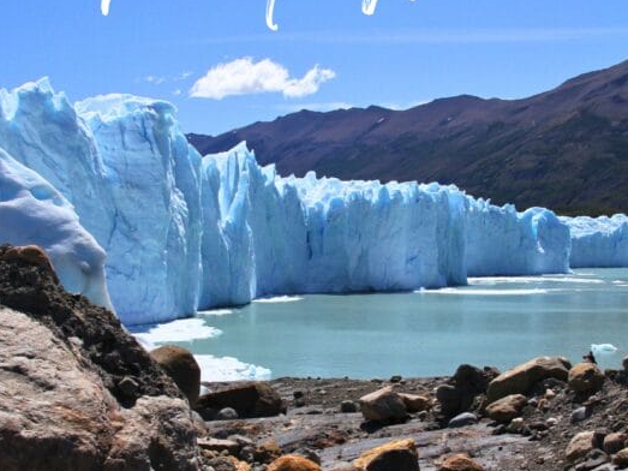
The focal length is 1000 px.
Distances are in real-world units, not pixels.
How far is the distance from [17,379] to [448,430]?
5.01 m

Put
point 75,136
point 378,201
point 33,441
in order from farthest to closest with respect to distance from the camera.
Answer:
1. point 378,201
2. point 75,136
3. point 33,441

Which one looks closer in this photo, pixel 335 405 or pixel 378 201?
pixel 335 405

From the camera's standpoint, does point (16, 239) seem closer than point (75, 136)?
Yes

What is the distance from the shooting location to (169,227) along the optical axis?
2045 centimetres

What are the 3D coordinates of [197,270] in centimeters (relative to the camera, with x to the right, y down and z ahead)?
(-260, 80, 2253)

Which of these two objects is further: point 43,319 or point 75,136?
point 75,136

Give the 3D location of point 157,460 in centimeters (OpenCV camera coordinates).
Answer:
(-43, 62, 276)

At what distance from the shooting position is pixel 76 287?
11234 millimetres

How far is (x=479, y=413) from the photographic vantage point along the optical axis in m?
7.53

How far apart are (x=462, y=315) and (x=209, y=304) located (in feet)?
21.1

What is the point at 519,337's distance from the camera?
18658 mm

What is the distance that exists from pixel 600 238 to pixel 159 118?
39.7 meters

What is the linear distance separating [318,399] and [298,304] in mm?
17230

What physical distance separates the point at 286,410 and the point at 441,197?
85.5 ft

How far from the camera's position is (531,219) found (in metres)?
45.2

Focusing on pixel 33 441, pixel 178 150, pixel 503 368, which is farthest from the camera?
pixel 178 150

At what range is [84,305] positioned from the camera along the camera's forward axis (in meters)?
3.26

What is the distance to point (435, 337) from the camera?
1917cm

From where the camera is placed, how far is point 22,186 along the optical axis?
37.9ft

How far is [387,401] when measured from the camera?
8.01m

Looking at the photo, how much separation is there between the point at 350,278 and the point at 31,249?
98.5 feet

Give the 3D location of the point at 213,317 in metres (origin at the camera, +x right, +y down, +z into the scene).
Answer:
(-2.28, 1.87, 22.77)
